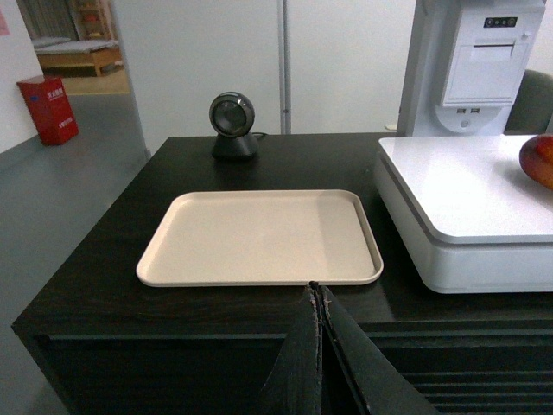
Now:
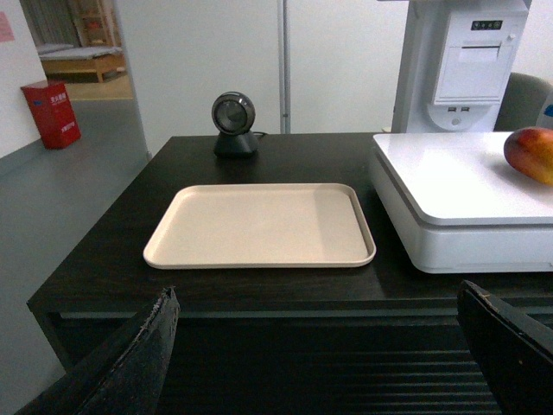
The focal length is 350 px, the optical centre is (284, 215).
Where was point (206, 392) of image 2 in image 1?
out of view
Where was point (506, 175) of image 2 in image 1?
[522, 185]
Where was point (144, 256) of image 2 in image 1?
[137, 272]
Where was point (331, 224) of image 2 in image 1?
[335, 235]
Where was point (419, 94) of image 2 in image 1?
[427, 95]
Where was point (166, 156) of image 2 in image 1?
[162, 158]
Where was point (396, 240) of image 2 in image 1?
[404, 254]
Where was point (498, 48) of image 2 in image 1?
[511, 47]
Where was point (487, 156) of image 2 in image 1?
[500, 161]
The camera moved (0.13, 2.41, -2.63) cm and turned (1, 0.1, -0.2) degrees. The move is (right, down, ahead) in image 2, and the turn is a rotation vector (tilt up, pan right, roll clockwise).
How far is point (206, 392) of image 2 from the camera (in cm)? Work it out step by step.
Match in image 1: out of view, so can't triangulate
Depth ≈ 43.9 cm
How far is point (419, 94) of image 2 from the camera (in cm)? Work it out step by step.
Match in image 1: (427, 95)
Lens distortion: small
With the camera's turn undone = (427, 95) rotated by (-1, -0.1, 0.2) degrees = (426, 102)
Disparity in y = 102 - 94 = 8 px, too small to triangulate
Depth ≈ 64.0 cm
